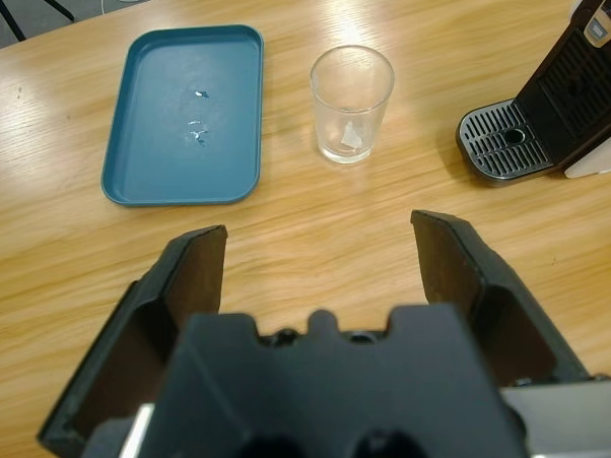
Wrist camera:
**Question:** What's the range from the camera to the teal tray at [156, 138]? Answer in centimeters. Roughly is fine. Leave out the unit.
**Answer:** 36

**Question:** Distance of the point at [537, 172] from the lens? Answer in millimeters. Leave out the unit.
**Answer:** 290

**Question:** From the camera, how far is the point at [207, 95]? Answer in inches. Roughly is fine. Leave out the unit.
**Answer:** 15

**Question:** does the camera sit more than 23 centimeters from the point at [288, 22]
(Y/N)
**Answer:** Y.

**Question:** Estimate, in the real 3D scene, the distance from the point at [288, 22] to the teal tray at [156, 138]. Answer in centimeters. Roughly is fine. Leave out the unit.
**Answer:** 22

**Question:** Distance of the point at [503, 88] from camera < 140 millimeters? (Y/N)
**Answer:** N.

